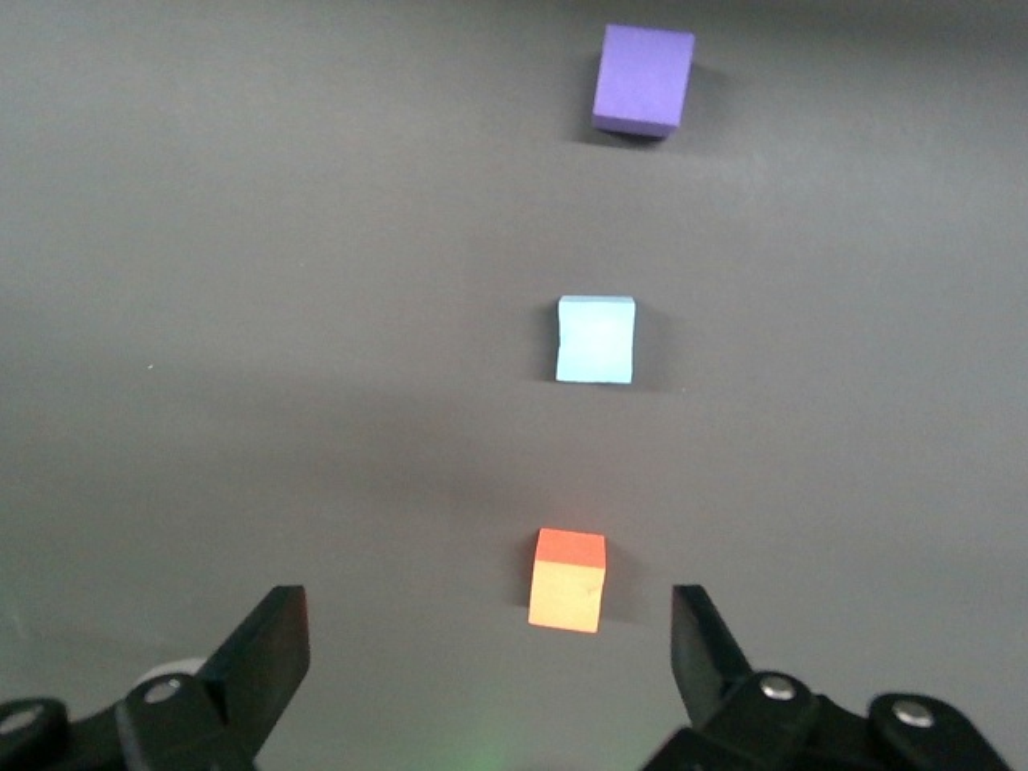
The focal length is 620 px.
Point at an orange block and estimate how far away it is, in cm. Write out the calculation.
Position in the image: (569, 571)
Edge pixels: (563, 628), (573, 532)
Size in the image = √((573 - 563)² + (628 - 532)²) = 97 px
Real size ≈ 8.5 cm
Depth = focal length × real size / size in the image = 620 × 8.5 / 97 = 54.3 cm
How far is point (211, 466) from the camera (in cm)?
61.1
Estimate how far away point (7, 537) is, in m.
0.654
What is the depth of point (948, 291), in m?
0.504
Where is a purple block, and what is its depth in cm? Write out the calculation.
Position in the image: (644, 63)
Edge pixels: (600, 74), (684, 87)
Size in the image = √((684 - 600)² + (87 - 74)²) = 85 px
Real size ≈ 6.1 cm
Depth = focal length × real size / size in the image = 620 × 6.1 / 85 = 44.5 cm
